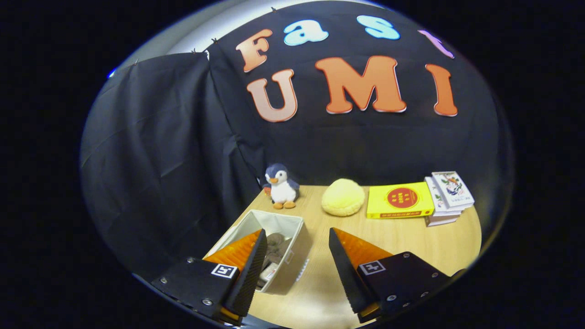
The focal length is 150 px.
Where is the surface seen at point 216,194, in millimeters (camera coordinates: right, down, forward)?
(-554, 189, 916)

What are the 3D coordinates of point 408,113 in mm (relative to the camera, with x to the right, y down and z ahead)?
(469, -277, 457)

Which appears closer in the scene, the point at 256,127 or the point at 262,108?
the point at 262,108

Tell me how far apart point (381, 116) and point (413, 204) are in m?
0.428

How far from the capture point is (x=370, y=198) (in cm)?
55.1

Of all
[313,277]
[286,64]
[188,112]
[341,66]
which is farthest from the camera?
[188,112]

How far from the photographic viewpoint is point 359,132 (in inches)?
24.26

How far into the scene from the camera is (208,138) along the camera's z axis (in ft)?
2.811

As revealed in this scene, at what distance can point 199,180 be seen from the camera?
812mm

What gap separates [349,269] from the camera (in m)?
0.079

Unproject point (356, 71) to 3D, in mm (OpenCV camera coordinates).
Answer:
(251, -480, 459)

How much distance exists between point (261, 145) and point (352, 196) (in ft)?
2.308

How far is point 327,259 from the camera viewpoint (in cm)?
39.6

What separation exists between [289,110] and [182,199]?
0.849 m

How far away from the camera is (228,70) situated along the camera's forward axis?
0.712 metres

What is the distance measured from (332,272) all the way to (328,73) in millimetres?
860

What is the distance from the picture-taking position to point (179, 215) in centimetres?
64.9

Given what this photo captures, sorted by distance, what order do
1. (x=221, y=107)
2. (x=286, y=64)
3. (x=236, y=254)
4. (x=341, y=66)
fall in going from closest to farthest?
(x=236, y=254) → (x=341, y=66) → (x=286, y=64) → (x=221, y=107)

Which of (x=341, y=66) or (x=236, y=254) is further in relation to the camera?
(x=341, y=66)

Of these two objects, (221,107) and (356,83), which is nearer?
(356,83)

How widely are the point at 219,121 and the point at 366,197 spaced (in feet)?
3.333

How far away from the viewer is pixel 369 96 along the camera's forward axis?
50.3cm

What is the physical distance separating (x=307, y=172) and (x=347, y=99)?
1.682ft
